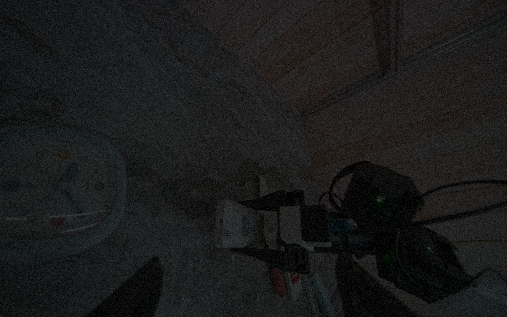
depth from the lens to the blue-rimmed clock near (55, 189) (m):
0.145
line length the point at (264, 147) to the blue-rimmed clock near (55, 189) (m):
0.407
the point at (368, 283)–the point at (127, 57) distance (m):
0.343
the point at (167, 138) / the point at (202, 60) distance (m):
0.207
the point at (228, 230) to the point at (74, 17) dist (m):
0.307
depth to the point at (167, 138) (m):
0.271
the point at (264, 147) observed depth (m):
0.493
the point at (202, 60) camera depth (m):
0.383
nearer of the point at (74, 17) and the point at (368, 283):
point at (368, 283)
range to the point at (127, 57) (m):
0.255
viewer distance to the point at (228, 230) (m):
0.213
